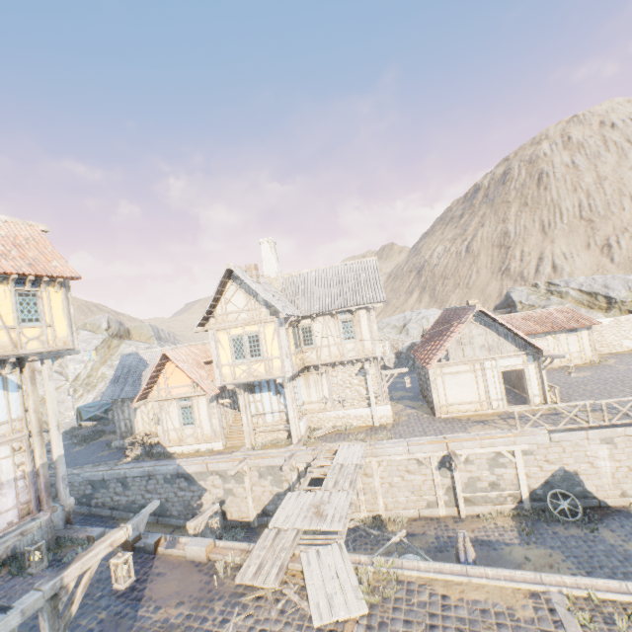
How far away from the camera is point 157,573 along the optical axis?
9070mm

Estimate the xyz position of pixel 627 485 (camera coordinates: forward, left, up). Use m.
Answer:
(13.41, -13.22, -7.18)

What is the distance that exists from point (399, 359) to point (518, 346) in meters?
18.3

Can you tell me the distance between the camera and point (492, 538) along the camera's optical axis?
1273 centimetres

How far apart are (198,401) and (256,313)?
7118mm

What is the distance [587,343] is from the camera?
81.7 ft

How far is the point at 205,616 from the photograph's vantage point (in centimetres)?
738

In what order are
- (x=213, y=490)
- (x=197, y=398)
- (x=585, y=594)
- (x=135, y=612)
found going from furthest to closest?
(x=197, y=398) > (x=213, y=490) > (x=135, y=612) > (x=585, y=594)

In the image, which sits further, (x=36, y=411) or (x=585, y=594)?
(x=36, y=411)

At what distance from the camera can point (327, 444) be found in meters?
16.2

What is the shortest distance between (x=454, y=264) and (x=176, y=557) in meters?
74.9

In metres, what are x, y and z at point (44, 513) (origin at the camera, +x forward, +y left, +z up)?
(11.48, 9.85, -7.16)

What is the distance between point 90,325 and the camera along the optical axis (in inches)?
1761

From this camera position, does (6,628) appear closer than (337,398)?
Yes

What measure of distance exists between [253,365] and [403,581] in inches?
431

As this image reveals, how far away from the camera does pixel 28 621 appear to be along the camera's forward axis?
8.06 metres

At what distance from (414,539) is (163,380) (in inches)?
615

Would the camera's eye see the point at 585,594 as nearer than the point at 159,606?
Yes

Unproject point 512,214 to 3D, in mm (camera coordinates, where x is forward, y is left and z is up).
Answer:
(69000, -42802, 22102)

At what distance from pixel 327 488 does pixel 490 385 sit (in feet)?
37.1

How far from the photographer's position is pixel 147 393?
19031 mm

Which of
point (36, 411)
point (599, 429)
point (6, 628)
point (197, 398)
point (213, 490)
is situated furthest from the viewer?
point (197, 398)

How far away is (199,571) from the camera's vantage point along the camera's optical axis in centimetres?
888
